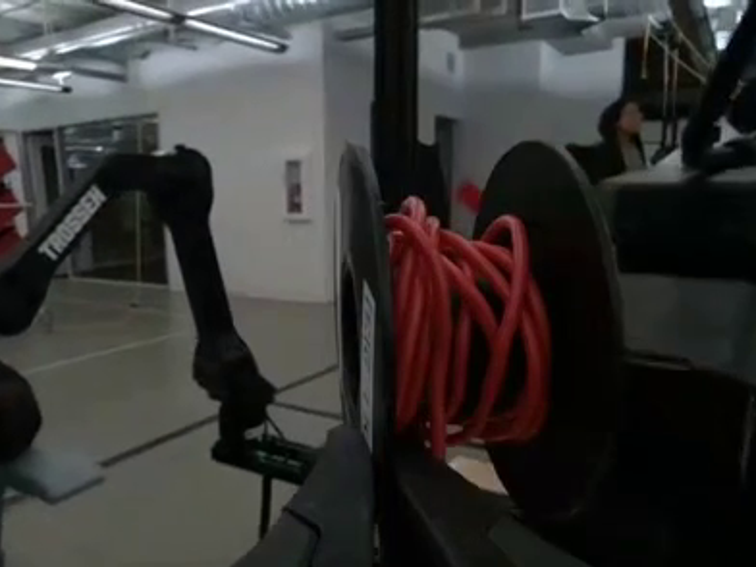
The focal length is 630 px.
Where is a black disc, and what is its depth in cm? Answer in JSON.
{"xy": [550, 469], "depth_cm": 12.1}
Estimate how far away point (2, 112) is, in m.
5.143
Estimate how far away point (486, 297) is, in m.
0.122
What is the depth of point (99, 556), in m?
1.995
